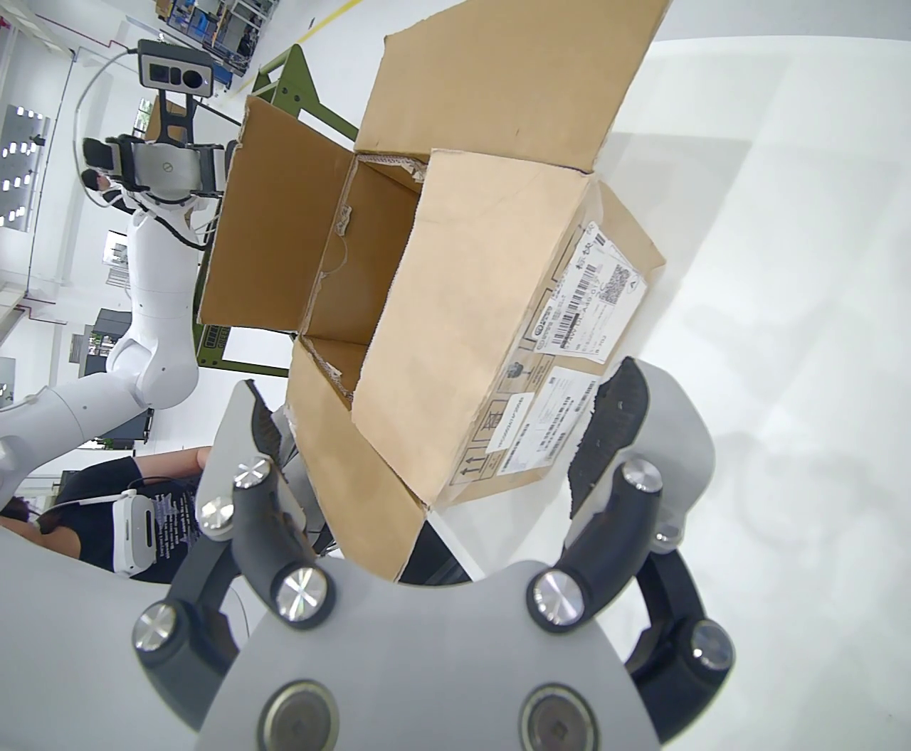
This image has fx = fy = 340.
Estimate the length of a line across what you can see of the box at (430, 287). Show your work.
Actual size ≈ 42.6 cm
Endpoints: (205, 283), (644, 291)
Size in pixels = sqrt((644 - 205)^2 + (291 - 283)^2) = 439 px
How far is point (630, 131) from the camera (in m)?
0.319
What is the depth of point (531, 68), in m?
0.203
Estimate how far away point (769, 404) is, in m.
0.225
